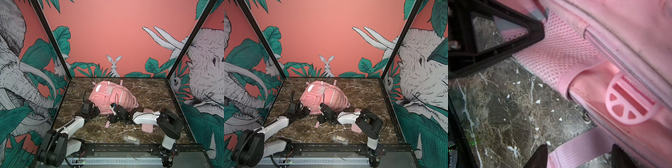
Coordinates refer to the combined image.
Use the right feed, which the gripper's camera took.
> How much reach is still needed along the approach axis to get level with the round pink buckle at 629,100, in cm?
0.6 cm
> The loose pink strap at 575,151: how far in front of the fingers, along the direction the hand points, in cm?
2.9 cm
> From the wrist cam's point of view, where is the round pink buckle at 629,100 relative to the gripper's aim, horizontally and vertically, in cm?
3.6 cm right, 3.9 cm up
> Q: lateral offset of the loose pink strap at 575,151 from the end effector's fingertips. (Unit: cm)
0.2 cm left
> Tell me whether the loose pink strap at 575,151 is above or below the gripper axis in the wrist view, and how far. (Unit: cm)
4.1 cm down
